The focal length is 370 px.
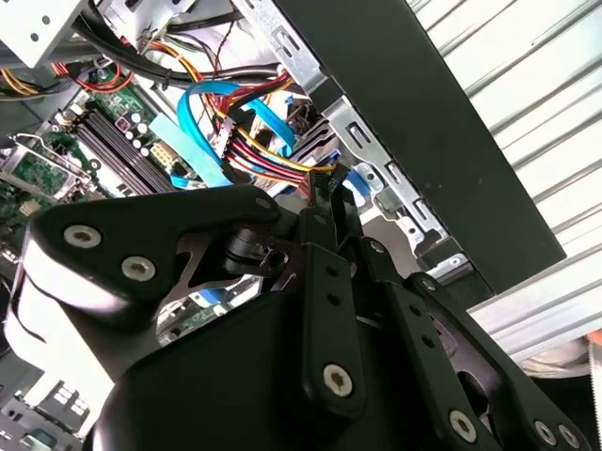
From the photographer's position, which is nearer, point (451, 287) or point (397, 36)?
point (397, 36)

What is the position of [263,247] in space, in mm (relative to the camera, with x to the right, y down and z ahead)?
(-11, 7, 112)

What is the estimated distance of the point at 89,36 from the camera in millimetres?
212

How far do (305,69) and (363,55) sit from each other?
0.023 meters

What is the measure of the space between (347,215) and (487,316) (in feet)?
1.096

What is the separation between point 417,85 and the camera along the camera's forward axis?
14.1 cm

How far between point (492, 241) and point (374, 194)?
5.7 centimetres

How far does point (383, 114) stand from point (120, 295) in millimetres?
119

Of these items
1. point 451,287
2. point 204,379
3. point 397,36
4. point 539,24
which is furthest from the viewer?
point 539,24

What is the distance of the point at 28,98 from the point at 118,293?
34.1cm

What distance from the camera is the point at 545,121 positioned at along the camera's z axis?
30.7 cm

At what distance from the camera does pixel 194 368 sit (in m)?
0.062

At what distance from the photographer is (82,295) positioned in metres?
0.066

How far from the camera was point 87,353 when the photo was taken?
0.215ft

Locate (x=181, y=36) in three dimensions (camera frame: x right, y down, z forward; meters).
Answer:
(-0.092, -0.145, 0.285)

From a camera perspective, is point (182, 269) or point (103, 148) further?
point (103, 148)

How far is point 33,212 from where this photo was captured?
0.377 metres

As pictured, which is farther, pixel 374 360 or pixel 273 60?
pixel 273 60

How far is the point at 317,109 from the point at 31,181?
337 mm

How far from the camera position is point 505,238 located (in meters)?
0.166

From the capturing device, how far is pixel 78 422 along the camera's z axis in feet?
1.203

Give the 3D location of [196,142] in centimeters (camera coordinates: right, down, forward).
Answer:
(-3.7, -2.9, 13.4)

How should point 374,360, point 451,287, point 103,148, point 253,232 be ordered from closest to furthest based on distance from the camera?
point 374,360 → point 253,232 → point 451,287 → point 103,148
